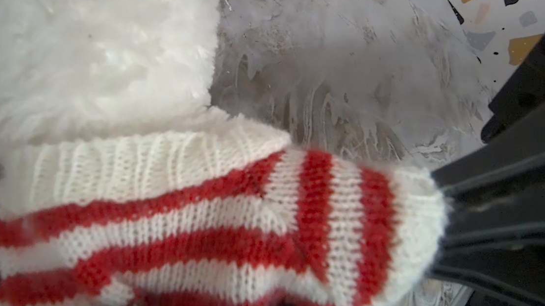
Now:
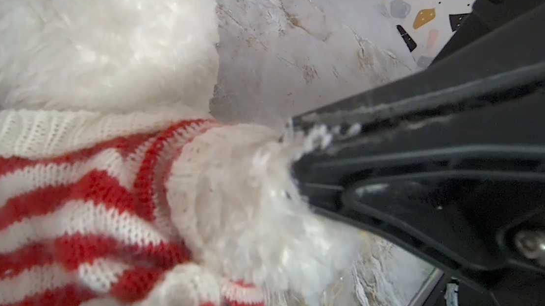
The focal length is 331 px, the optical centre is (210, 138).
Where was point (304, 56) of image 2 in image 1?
[363, 16]
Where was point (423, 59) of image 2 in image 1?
[472, 36]
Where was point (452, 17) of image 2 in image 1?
out of view
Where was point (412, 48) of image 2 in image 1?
[461, 22]
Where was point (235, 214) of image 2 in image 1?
moved
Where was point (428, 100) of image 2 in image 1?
moved
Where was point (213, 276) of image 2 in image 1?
moved
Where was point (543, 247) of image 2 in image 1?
moved
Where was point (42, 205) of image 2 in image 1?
moved
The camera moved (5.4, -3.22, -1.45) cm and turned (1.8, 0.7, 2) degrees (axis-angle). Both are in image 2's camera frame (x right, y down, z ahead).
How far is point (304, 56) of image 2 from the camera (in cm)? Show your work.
Match in image 1: (363, 16)
Lens distortion: small, but non-square pixels can throw off triangulation
Depth by eye ≈ 40.8 cm
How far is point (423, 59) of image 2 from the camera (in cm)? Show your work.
Match in image 1: (472, 36)
Lens distortion: small, but non-square pixels can throw off triangulation
Depth by eye ≈ 63.2 cm
